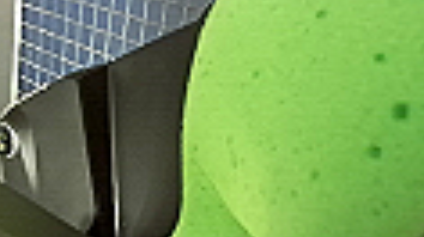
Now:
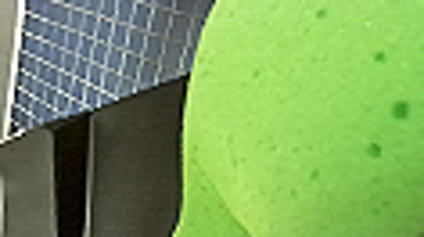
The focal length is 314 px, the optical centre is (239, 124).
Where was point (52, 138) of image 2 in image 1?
[77, 87]
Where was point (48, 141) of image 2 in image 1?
[74, 90]
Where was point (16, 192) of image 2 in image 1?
[46, 139]
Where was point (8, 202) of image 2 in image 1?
[40, 150]
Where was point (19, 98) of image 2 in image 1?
[24, 69]
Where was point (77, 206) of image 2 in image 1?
[103, 146]
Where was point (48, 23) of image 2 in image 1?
out of view
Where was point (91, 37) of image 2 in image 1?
[93, 4]
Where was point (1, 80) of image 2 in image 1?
[5, 52]
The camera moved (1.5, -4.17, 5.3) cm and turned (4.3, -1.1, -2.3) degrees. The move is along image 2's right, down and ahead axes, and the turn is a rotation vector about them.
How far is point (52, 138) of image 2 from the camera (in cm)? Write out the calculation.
In image 1: (77, 87)
Lens distortion: small
With the camera's turn undone = (77, 87) rotated by (-4.3, 1.1, 2.3) degrees = (87, 105)
Disparity in x = 87 - 52 = 35 px
Pixels from centre = 87 - 239 = -152 px
Depth = (focal length × move right - pixels from centre × move ahead) / disparity = (314 × 1.5 - (-152) × 5.3) / 35 = (471 - (-805.6)) / 35 = 1276.6 / 35 = 36.5 cm
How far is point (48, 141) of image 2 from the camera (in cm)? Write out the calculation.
In image 1: (74, 90)
Lens distortion: small
With the camera's turn undone = (74, 90) rotated by (-4.3, 1.1, 2.3) degrees = (84, 108)
Disparity in x = 84 - 48 = 36 px
Pixels from centre = 84 - 239 = -155 px
Depth = (focal length × move right - pixels from centre × move ahead) / disparity = (314 × 1.5 - (-155) × 5.3) / 36 = (471 - (-821.5)) / 36 = 1292.5 / 36 = 35.9 cm
